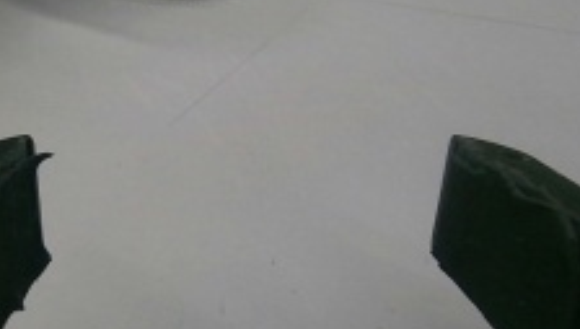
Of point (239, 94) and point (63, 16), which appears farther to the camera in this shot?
point (63, 16)

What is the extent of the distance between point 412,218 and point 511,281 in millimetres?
101

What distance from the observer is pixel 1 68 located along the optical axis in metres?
0.275

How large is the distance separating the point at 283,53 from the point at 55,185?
0.406 feet

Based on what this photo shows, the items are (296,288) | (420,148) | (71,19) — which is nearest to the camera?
(296,288)

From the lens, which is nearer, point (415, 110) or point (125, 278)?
point (125, 278)

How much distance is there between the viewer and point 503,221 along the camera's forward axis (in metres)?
0.090

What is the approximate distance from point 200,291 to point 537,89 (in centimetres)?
15.6

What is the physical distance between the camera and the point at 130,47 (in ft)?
0.932

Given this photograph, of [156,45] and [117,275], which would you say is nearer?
[117,275]

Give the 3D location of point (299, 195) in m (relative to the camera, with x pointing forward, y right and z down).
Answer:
(0.200, 0.002, 0.011)

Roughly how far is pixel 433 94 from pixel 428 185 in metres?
0.053

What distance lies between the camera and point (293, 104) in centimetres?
23.9

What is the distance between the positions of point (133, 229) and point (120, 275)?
0.79 inches

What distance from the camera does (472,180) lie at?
0.315 feet

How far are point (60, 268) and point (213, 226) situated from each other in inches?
2.07

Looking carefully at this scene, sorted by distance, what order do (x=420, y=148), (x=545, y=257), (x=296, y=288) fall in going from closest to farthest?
(x=545, y=257), (x=296, y=288), (x=420, y=148)

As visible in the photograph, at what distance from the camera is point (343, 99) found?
0.241 m

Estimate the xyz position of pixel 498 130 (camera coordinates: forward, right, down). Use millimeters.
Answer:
(221, 74, -12)

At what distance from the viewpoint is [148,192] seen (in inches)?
7.96

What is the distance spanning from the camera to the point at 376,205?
0.640ft

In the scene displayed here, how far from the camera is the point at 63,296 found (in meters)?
0.169

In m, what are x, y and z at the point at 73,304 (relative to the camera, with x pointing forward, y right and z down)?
(0.167, -0.067, 0.044)
